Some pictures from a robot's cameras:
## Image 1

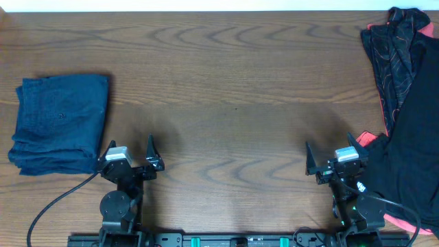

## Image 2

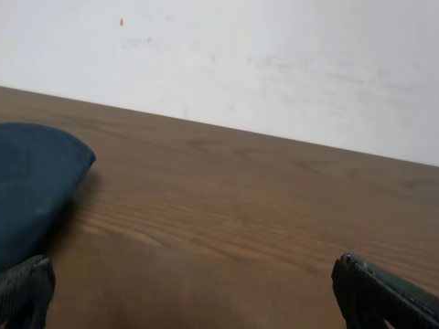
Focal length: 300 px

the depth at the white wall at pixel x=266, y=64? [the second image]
21.7 inches.
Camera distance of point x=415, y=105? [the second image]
23.1 inches.
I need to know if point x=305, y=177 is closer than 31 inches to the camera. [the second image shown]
Yes.
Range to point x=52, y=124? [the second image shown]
19.6 inches.
